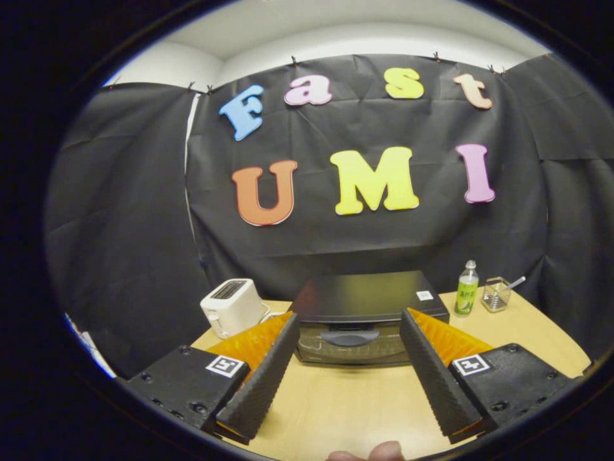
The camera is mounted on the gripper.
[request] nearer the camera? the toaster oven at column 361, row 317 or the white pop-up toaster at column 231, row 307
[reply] The toaster oven.
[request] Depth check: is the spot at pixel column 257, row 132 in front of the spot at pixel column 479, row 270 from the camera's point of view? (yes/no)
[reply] No.
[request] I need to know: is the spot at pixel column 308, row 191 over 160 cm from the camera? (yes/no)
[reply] No.
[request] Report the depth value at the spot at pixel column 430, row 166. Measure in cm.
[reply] 68.6 cm.
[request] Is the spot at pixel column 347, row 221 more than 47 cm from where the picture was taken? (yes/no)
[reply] Yes.
